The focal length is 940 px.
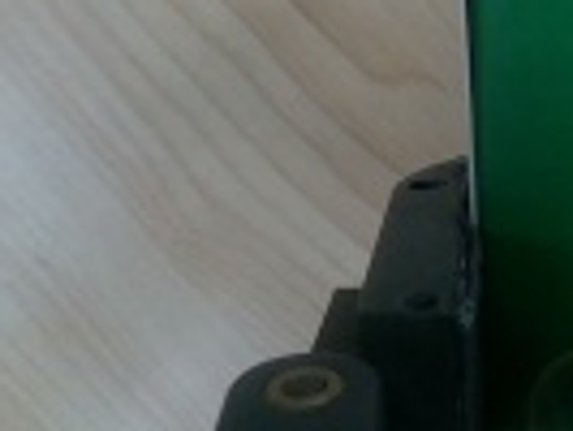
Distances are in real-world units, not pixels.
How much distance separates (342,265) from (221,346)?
0.134ft

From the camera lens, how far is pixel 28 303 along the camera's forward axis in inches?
10.75

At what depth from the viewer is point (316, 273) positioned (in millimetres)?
259

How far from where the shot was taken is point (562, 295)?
0.086 meters

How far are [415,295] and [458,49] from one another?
16.7 centimetres

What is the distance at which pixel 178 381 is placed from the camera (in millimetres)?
274

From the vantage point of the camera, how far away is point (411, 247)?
0.087m

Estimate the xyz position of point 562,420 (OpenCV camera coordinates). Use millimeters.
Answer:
(27, 20, 90)

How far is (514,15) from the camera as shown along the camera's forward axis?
7.8 centimetres

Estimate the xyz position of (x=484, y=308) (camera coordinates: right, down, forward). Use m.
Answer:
(0.019, 0.009, 0.088)

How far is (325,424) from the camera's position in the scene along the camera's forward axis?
69 mm

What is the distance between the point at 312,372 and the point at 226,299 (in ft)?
0.624

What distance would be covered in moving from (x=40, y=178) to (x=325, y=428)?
20.4 cm

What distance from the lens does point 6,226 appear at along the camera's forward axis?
0.876ft

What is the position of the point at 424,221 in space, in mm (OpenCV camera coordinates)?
(14, 1, 92)

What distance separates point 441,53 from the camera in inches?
9.28

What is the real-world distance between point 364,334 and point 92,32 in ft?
0.612
